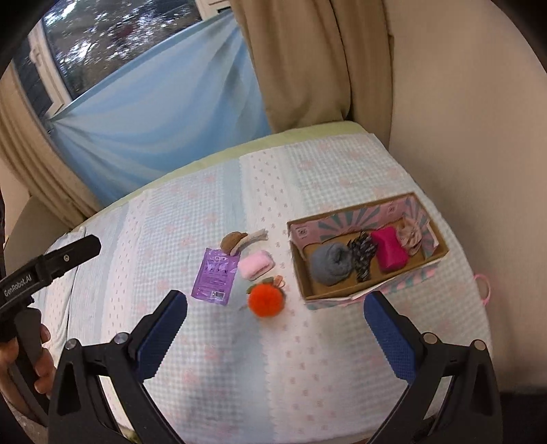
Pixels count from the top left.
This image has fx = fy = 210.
Prompt: Which horizontal direction does the grey yarn ball take toward the brown plush snail in this image, right or left?
[A] left [B] right
Response: [A] left

Prompt: Which side of the image would the grey yarn ball move toward on its way to the purple packet, the left or the right?
[A] right [B] left
Response: [B] left

Prompt: Is the orange pom-pom too wide for the jaws at an opening of 6 centimetres?
[A] No [B] Yes
Response: [B] Yes

Prompt: Express, in the camera's frame, the shift needed to bring the purple packet seen at column 215, row 276 to the location of the orange pom-pom seen at column 266, row 301: left/right, up/down, forward/back.
[A] left: 13.7 centimetres, down: 2.7 centimetres and back: 10.8 centimetres [B] right: 13.7 centimetres, down: 2.7 centimetres and back: 10.8 centimetres [C] right: 13.7 centimetres, up: 2.7 centimetres and back: 10.8 centimetres [D] left: 13.7 centimetres, up: 2.7 centimetres and back: 10.8 centimetres
Response: [B] right: 13.7 centimetres, down: 2.7 centimetres and back: 10.8 centimetres

